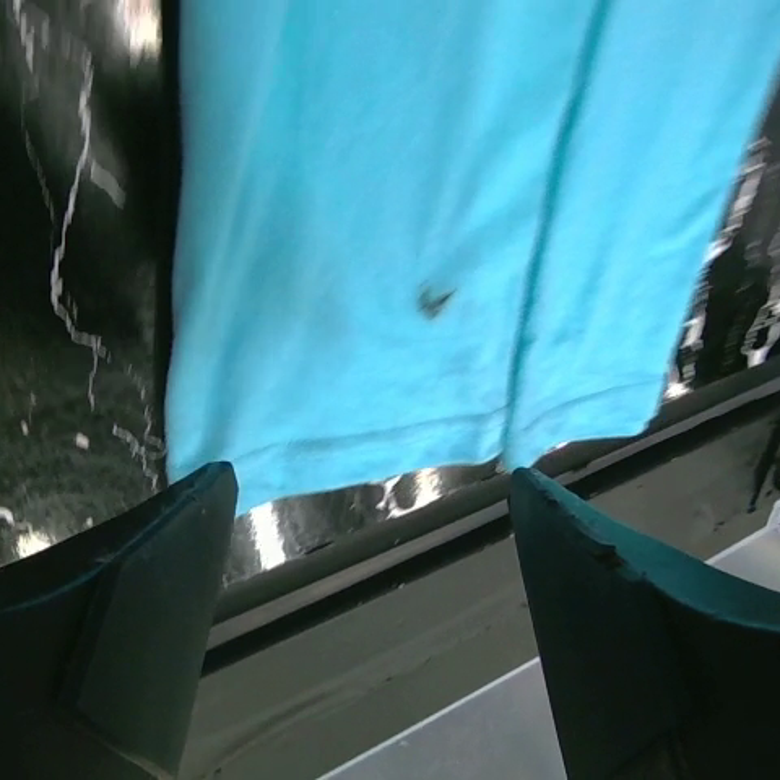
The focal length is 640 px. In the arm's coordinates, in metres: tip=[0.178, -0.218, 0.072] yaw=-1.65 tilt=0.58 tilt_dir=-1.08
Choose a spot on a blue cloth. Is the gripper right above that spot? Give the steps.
Blue cloth: at (450, 212)
Spot straight below the gripper: (284, 371)
Offset right in the picture ≈ 0.057 m
Offset up in the picture ≈ 0.041 m
Picture right, in the arm's axes = (cos(yaw), sin(yaw)) = (cos(-1.65), sin(-1.65)) = (-0.079, -0.997)
Picture up, in the arm's axes = (-sin(yaw), cos(yaw)) = (0.997, -0.079)
Move = offset right × picture right + offset up × picture up = 0.057 × (-0.079, -0.997) + 0.041 × (0.997, -0.079) = (0.036, -0.060) m
Target = tip + move = (0.178, -0.218) + (0.036, -0.060) = (0.214, -0.278) m
Length of the move = √(0.036² + (-0.060)²) = 0.070 m
Lined up (within 0.02 m)? 0.070 ≥ 0.02, so no
